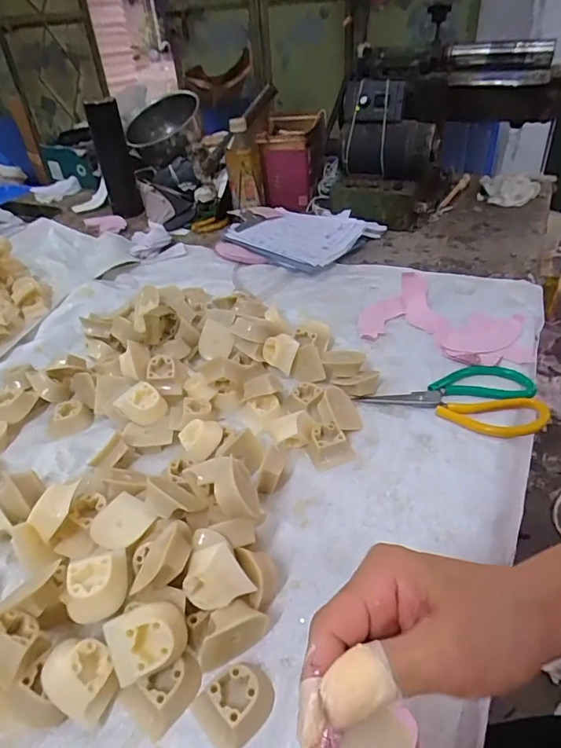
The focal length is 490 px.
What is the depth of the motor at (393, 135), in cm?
83.6
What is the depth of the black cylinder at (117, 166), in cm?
98.5
